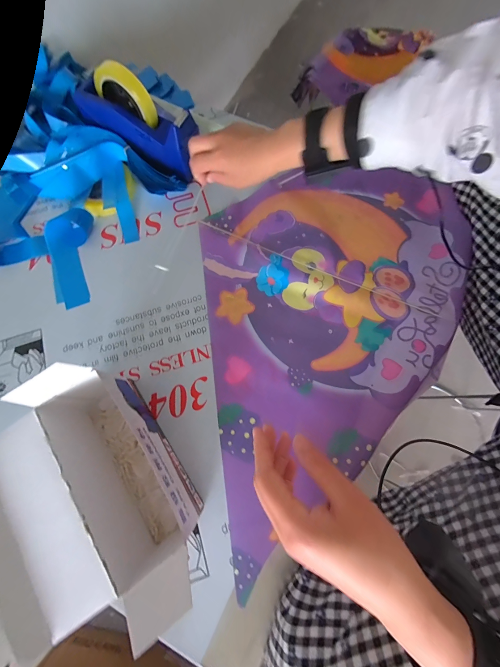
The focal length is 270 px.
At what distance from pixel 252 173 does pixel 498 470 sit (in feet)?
1.611

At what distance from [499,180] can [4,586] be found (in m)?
0.592

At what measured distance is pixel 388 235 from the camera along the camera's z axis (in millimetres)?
468

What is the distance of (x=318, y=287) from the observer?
0.443 m

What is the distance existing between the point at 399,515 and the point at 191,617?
292 mm

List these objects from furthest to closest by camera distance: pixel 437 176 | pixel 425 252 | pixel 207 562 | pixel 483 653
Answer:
pixel 425 252 > pixel 207 562 > pixel 437 176 > pixel 483 653

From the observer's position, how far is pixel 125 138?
0.484 metres

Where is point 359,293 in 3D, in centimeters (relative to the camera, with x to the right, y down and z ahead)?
(17.8, -6.5, 44.0)

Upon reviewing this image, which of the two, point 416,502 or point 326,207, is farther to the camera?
point 326,207

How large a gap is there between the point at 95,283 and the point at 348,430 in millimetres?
468

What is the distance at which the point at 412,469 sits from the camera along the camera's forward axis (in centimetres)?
79.5

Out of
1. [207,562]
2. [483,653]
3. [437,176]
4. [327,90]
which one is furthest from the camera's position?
[327,90]

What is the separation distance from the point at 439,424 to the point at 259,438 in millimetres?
848

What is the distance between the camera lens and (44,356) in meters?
0.429

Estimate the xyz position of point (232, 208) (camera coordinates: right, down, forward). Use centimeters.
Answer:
(-3.1, -22.8, 49.2)

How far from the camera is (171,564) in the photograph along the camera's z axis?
255mm

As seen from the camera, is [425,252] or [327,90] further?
[327,90]

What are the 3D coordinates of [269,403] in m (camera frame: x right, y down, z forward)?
(0.028, 0.103, 0.400)

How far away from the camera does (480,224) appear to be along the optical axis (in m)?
0.429

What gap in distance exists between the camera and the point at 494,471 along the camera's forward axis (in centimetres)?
32.8

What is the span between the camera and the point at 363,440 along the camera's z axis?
381 millimetres

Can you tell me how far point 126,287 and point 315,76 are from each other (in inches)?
26.21

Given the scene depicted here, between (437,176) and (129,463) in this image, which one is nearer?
(437,176)
